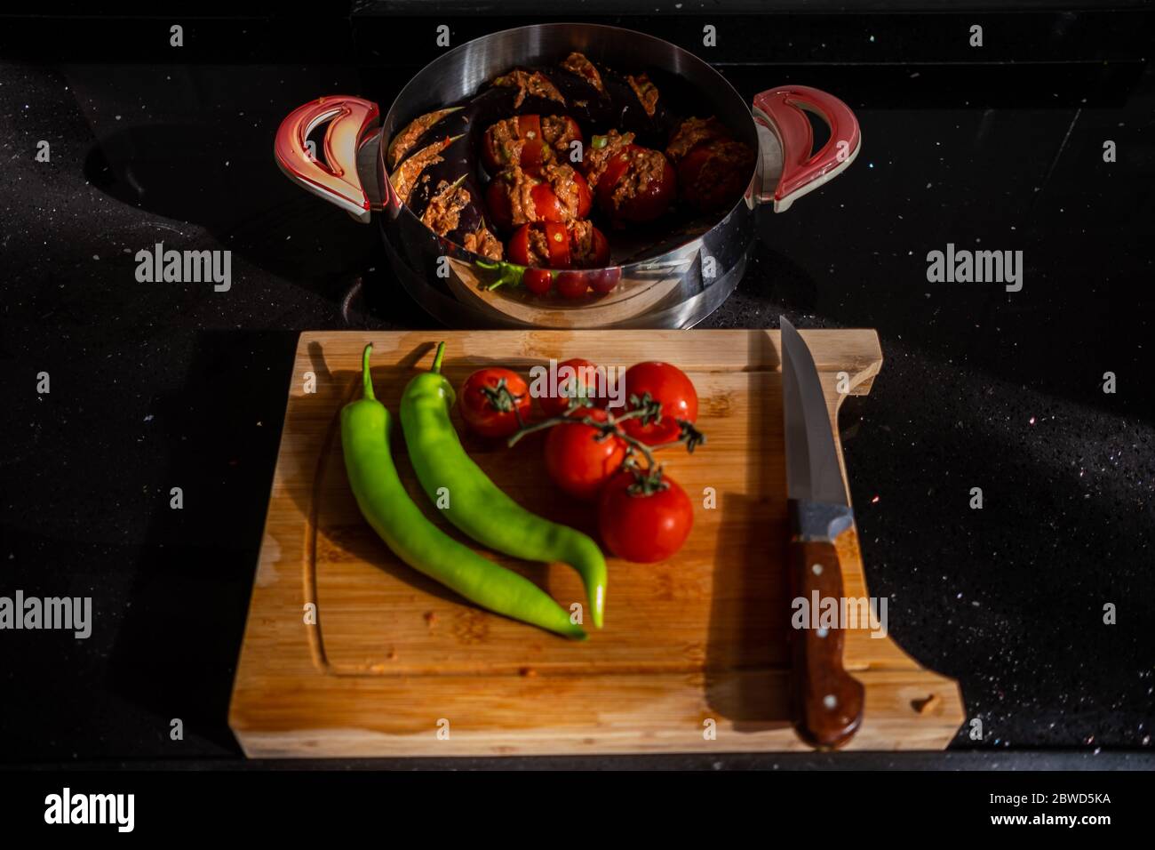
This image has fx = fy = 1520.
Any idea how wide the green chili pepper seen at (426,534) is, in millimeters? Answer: About 26 mm
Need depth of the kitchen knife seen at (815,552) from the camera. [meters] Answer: About 0.833 m
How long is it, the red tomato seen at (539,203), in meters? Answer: About 0.069 m
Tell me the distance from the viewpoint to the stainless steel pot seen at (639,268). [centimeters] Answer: About 90.5 cm
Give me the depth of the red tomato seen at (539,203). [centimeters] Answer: About 97.0 cm
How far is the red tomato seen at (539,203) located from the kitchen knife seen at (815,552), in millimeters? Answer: About 295 mm
